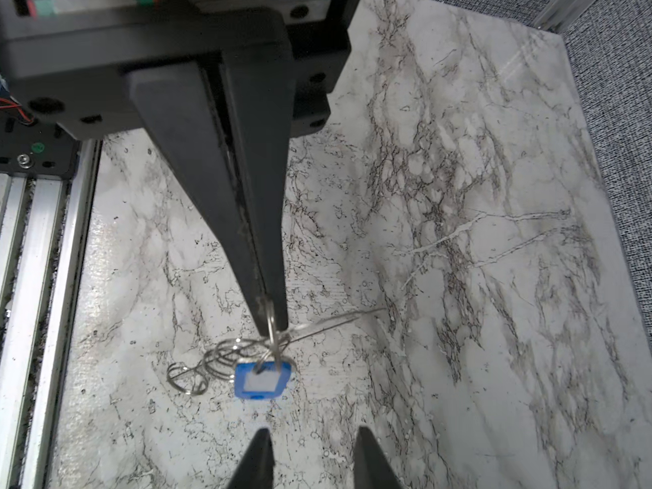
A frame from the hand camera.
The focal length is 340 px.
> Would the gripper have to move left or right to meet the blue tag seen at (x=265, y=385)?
left
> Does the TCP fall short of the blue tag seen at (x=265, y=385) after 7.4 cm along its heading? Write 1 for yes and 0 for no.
0
